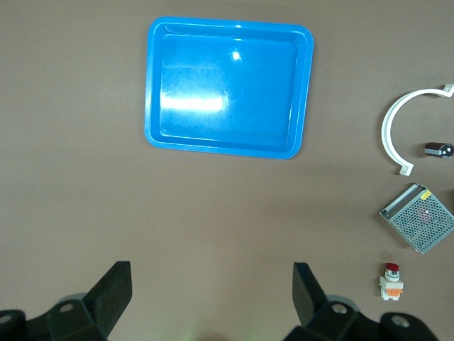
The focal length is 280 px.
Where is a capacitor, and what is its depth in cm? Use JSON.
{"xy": [438, 150], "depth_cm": 54.3}
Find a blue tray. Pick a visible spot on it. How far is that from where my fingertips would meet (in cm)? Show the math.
Where the fingertips would meet: pixel (212, 277), depth ≈ 16.4 cm
Blue tray: pixel (152, 86), depth ≈ 57.7 cm
Ahead = object depth - fingertip depth = 57.7 - 16.4 = 41.3 cm
Right of the fingertips ≈ -15.0 cm
Down from the fingertips ≈ -24.6 cm
Distance = √(ahead² + right² + down²) = √(41.3² + (-15.0)² + (-24.6)²) = 50.4 cm
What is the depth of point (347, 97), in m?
0.577
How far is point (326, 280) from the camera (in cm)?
64.7
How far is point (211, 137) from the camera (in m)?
0.608
